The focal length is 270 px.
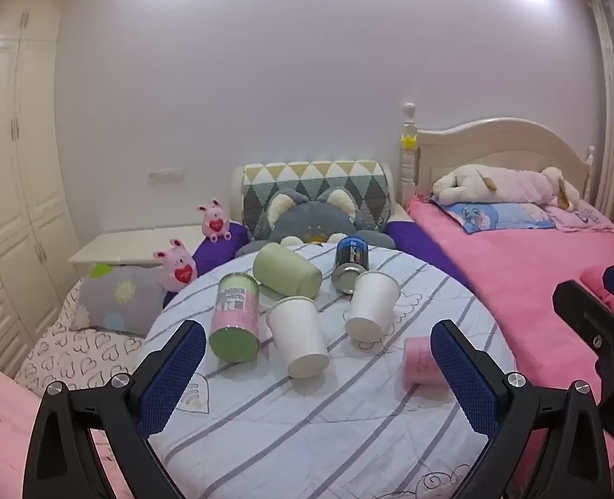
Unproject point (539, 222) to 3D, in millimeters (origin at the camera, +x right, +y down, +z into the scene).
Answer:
(1170, -131, 998)

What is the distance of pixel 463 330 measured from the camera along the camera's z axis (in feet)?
1.142

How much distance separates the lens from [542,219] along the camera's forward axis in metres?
1.000

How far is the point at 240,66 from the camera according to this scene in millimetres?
1064

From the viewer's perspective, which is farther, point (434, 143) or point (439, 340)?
point (434, 143)

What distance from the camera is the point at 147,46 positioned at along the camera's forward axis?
0.964m

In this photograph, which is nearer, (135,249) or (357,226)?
(357,226)

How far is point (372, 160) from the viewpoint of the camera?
126.8 centimetres

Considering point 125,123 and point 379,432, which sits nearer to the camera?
point 379,432

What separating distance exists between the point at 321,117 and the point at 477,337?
116.4 centimetres

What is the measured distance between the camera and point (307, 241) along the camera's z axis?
105.8cm

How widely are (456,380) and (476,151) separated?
1.520m

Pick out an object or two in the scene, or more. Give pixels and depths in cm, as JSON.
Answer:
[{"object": "striped round cushion", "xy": [322, 438], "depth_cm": 23.1}]

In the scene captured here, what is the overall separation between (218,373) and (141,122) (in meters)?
1.442

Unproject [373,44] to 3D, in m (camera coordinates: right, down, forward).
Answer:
(0.311, -0.977, 1.005)

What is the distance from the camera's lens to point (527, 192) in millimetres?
1098

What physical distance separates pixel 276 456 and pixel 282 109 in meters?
1.298

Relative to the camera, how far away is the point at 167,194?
4.503 ft
